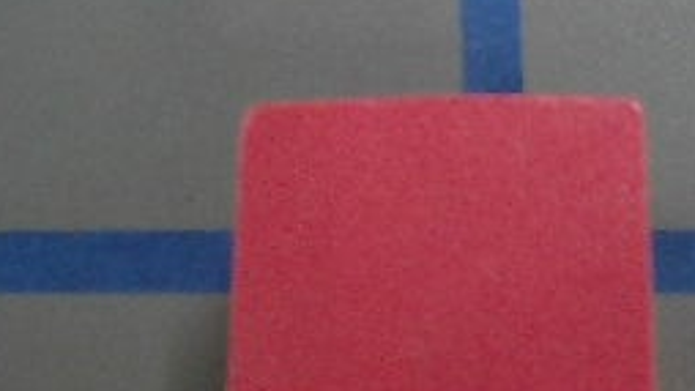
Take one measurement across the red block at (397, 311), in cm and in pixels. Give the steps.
True size ≈ 5.0 cm
Edges: (233, 311), (649, 311)
Size in the image = 649 − 233 = 416 px
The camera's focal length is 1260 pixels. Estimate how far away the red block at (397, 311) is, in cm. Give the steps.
Distance from the camera = focal length × true size / size in the image = 1260 × 5.0 / 416 = 15.1 cm
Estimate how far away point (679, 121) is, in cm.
20.4
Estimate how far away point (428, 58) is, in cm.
20.9
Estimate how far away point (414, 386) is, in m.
0.149
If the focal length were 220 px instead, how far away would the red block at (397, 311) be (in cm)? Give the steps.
Distance from the camera = focal length × true size / size in the image = 220 × 5.0 / 416 = 2.6 cm
